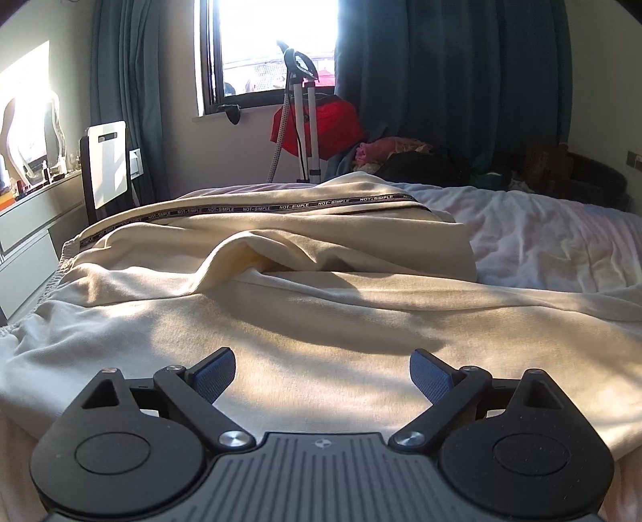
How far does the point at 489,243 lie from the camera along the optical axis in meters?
0.432

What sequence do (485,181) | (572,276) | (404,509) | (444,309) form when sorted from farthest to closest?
(485,181) → (572,276) → (444,309) → (404,509)

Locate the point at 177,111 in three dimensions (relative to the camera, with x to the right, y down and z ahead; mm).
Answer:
(-890, -1014, 1436)

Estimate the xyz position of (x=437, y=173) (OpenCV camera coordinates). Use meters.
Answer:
(0.435, -0.405, 1.040)

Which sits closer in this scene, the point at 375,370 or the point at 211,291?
the point at 375,370

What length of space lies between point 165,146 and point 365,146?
1225 mm

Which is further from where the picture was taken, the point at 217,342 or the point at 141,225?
the point at 141,225

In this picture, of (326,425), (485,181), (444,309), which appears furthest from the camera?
(485,181)

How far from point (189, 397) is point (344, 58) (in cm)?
166.0

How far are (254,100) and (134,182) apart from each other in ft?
2.862

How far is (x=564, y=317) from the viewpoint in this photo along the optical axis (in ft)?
0.739

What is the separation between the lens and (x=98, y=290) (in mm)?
285

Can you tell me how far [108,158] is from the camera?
3.200ft

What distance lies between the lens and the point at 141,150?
1427mm

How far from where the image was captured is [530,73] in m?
1.170

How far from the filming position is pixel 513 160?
1463mm

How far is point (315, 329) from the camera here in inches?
9.89

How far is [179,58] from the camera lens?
126.6cm

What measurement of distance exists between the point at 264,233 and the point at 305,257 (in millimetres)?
56

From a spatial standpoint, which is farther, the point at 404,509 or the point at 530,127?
the point at 530,127

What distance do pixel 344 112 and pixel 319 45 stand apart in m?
0.655

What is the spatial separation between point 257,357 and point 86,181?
3.903 ft

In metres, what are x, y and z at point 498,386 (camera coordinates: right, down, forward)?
(0.058, 0.036, 0.083)
